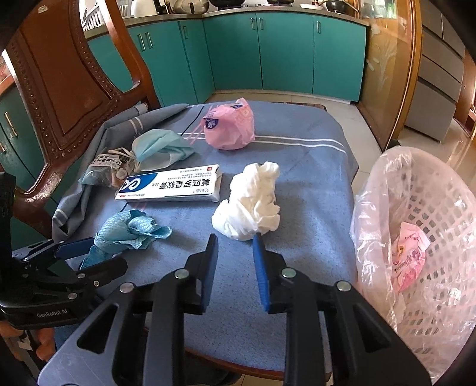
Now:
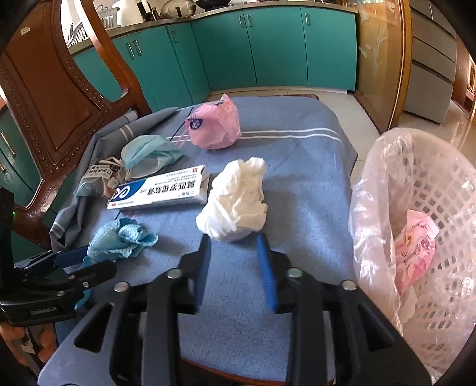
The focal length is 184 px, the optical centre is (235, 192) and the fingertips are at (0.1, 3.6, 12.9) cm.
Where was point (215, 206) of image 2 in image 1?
[238, 207]
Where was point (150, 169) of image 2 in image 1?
[161, 164]
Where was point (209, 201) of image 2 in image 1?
[231, 202]
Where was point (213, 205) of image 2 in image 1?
[236, 206]
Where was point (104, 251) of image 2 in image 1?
[113, 241]
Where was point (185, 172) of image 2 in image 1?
[200, 169]
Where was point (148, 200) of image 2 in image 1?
[160, 194]
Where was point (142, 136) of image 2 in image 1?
[155, 130]
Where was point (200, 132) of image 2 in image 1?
[216, 132]
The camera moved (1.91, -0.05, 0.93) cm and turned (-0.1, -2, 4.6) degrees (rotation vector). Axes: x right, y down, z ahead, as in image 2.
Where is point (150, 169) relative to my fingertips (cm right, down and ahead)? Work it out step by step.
Match in image 1: (161, 164)
Lens distortion: too large to triangulate
Depth: about 22.6 cm
Right of the camera: about -11.4 cm
Down from the camera: about -3.1 cm
From the fingertips = (right, down, depth) - fingertips = (-11.4, -3.1, 22.6) - (0.1, 3.6, 12.9) = (-11.5, -6.7, 9.7) cm
Between the fingers? no
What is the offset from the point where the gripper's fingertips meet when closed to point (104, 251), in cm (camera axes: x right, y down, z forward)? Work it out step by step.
Match in image 1: (113, 241)
Lens distortion: too large to triangulate
Depth: about 14.1 cm
Right of the camera: about -13.1 cm
Down from the camera: about 5.8 cm
From the fingertips = (right, down, depth) - fingertips = (-13.1, 5.8, 14.1) - (0.1, 3.6, 12.9) = (-13.2, 2.2, 1.2) cm
Between the fingers? no
